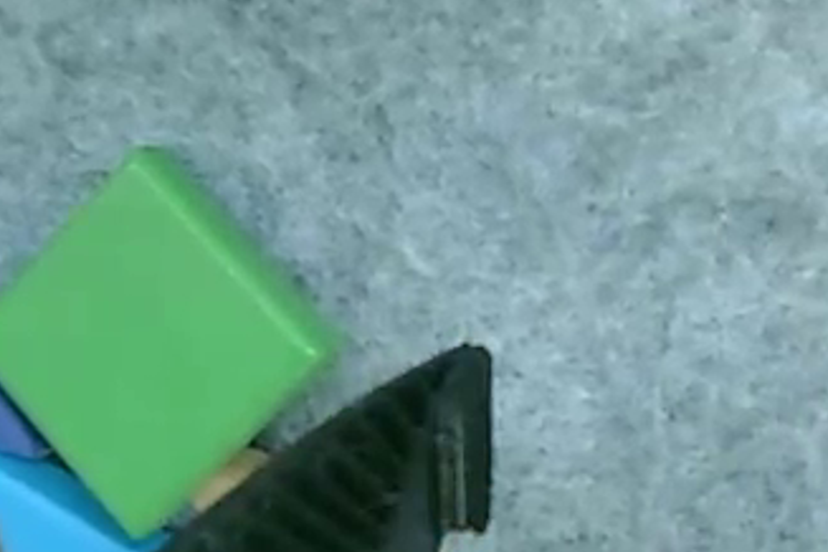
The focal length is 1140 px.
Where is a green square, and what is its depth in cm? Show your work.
Pixel: (148, 340)
Endpoints: (49, 244), (247, 442)
Size in the image = sqrt((247 - 49)^2 + (442 - 244)^2) = 280 px
Physical size: about 3.5 cm
Distance = focal length * physical size / size in the image = 1140 * 3.5 / 280 = 14.2 cm
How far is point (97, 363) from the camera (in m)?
0.142
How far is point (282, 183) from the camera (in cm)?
14.7
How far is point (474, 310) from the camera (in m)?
0.149
